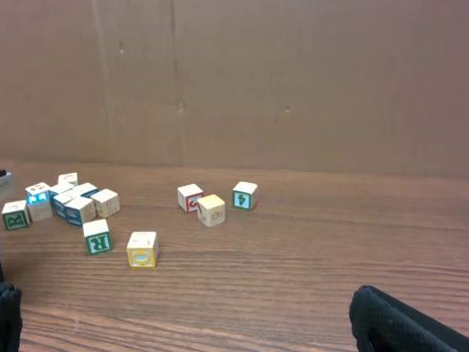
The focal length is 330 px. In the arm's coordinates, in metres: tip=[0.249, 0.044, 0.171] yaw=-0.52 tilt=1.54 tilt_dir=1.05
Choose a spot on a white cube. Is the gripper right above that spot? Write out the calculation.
White cube: at (106, 197)
Going straight down, the gripper lands: below the image
Gap right in the image ≈ -0.138 m
Gap up in the image ≈ 0.353 m
Image right, in the arm's axes = (cos(yaw), sin(yaw)) = (cos(-0.52), sin(-0.52)) = (0.868, -0.497)
Image up, in the arm's axes = (-sin(yaw), cos(yaw)) = (0.497, 0.868)
Move = gap right × image right + gap up × image up = -0.138 × (0.868, -0.497) + 0.353 × (0.497, 0.868) = (0.056, 0.375) m
New position = tip + move = (0.249, 0.044) + (0.056, 0.375) = (0.305, 0.419) m
Distance to move = √(0.056² + 0.375²) = 0.379 m
Lined up (within 0.02 m)? 0.379 ≥ 0.02, so no
